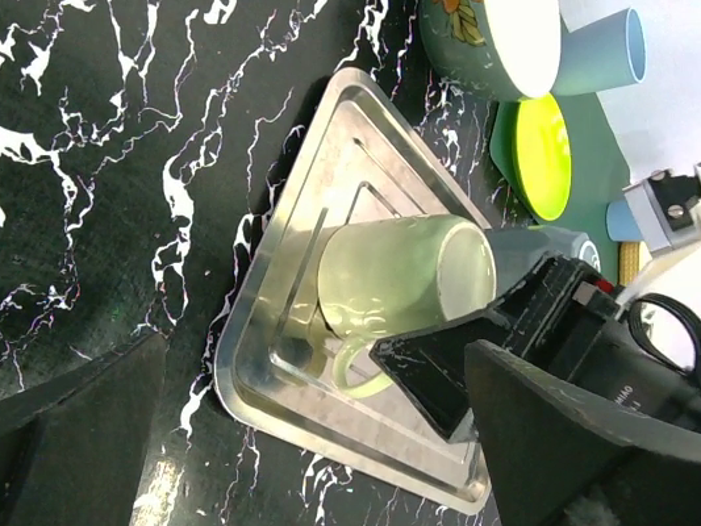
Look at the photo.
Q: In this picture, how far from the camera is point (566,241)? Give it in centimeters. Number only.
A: 40.5
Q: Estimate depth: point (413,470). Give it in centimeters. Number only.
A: 41.5
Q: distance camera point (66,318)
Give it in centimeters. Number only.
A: 22.7
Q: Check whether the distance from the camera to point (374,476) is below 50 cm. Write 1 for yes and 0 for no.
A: 1
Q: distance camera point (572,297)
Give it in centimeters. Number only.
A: 22.8
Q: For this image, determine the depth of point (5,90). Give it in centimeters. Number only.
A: 21.4
